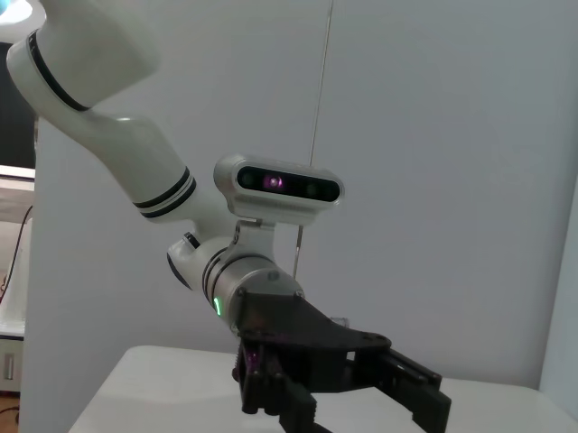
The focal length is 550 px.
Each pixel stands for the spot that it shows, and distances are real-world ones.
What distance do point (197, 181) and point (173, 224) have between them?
0.067 m

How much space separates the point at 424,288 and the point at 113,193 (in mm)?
449

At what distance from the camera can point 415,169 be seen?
75.0 cm

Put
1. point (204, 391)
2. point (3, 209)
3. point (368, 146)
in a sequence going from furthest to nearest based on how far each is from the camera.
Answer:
point (3, 209) > point (368, 146) > point (204, 391)

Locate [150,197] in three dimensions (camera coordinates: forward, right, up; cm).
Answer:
(47.6, -12.6, 1.8)

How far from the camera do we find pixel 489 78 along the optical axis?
0.738 m

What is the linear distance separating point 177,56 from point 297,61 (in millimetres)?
158

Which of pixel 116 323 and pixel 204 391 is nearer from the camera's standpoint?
pixel 204 391

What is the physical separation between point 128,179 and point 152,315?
35.1 cm

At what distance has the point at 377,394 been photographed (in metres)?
0.681

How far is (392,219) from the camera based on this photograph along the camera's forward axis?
0.757 m

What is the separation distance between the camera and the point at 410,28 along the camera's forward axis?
2.379 feet

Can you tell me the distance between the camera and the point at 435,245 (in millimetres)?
763

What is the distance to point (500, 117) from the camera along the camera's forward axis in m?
0.745

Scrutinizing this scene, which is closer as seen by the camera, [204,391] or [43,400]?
[204,391]

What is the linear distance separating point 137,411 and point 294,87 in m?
0.439

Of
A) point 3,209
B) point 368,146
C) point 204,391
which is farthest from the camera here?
point 3,209

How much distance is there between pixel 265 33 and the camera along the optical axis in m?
0.721

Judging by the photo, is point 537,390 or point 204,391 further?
point 537,390

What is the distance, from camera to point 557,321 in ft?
2.488

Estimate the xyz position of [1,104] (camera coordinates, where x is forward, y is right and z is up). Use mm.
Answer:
(4067, -2164, 843)

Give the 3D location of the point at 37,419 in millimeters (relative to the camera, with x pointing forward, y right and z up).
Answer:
(797, -372, -290)

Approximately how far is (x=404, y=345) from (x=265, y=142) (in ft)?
1.135
